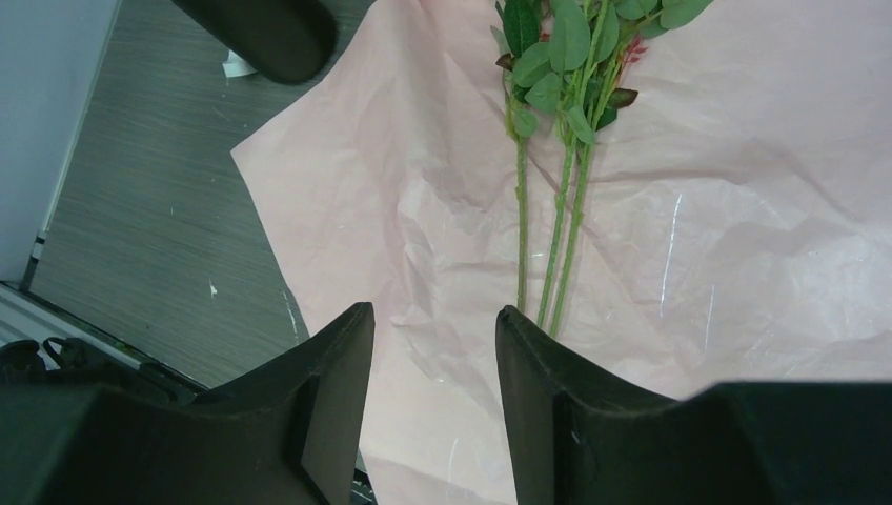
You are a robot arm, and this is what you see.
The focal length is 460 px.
**Question:** Would a 0.05 m advance of the TCP along its approach vector fall short of the paper located at (732, 284)? Reply YES or NO.
**Answer:** YES.

**Question:** Is the paper located at (732, 284) left or right of the robot hand?
**Answer:** Right.

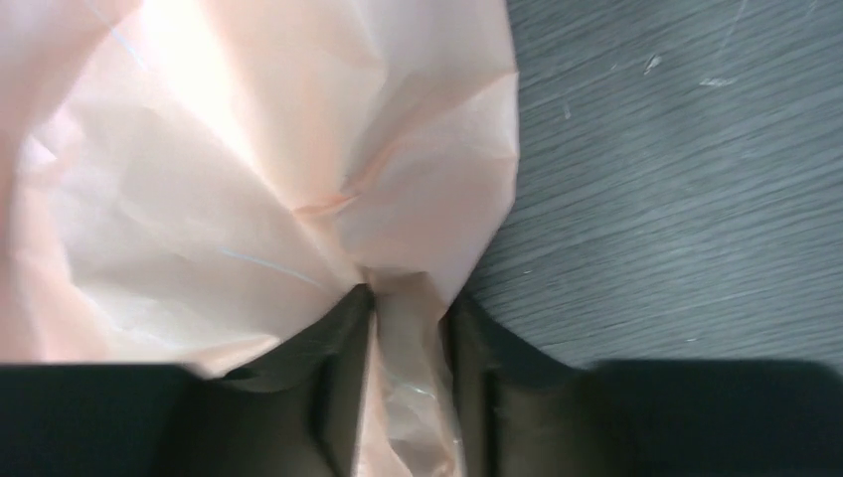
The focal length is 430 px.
**Question:** Would a 0.03 m advance of the TCP along its approach vector fall short of the paper located at (258, 146)? Reply YES or NO.
**Answer:** YES.

**Question:** Is the paper located at (258, 146) left or right of the robot hand?
**Answer:** Left.

